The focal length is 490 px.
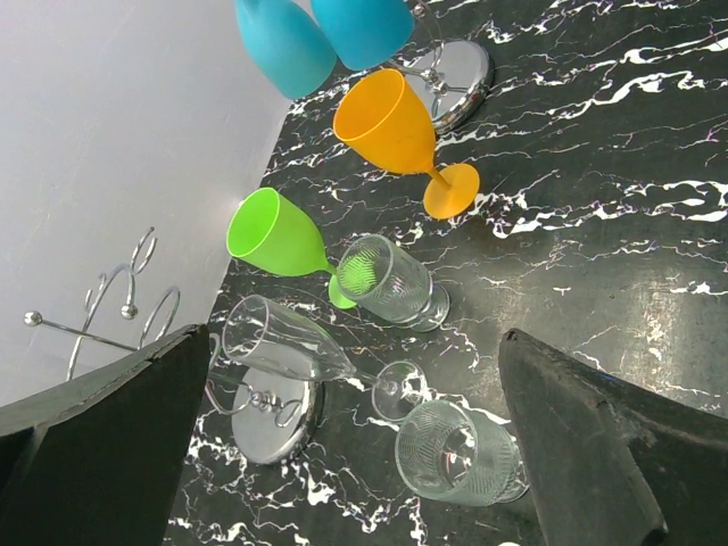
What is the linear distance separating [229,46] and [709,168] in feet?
2.464

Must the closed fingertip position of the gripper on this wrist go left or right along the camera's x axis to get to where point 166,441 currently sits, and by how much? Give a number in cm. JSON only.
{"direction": "left", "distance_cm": 4.4}

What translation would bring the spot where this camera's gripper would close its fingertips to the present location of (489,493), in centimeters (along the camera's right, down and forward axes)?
(9.3, 13.7, 19.7)

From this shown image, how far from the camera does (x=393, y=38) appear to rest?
464 mm

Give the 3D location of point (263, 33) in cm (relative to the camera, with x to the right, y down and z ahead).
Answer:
(-10.1, -24.0, 49.2)

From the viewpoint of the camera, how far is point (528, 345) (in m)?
0.127

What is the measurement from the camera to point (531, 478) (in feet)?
0.405

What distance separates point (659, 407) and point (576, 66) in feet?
1.826

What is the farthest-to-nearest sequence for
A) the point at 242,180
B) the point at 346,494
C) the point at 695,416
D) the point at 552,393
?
the point at 242,180 > the point at 346,494 > the point at 552,393 > the point at 695,416

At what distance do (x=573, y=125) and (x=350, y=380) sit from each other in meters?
0.369

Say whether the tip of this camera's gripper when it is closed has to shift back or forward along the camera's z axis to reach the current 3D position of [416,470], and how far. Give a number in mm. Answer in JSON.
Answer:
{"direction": "forward", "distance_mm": 223}

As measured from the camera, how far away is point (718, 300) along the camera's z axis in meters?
0.372

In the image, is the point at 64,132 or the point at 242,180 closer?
the point at 64,132

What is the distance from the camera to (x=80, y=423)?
81 mm

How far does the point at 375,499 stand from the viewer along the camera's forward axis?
1.589 feet

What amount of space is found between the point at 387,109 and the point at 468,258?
17.8cm

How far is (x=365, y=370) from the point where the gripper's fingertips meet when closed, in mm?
420

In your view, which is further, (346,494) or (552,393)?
(346,494)

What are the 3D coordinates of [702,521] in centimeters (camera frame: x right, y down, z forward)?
(4.4, 3.2, 6.3)

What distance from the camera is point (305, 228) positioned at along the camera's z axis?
1.733ft

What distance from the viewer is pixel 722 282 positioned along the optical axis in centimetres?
37.5

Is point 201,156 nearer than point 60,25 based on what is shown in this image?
No

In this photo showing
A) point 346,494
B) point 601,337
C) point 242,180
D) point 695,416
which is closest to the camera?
point 695,416

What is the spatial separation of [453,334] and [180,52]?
63.5 centimetres

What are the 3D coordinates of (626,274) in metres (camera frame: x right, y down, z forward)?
(0.225, 0.002, 0.422)

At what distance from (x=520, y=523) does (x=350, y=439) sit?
199 mm

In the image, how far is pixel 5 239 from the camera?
0.614 meters
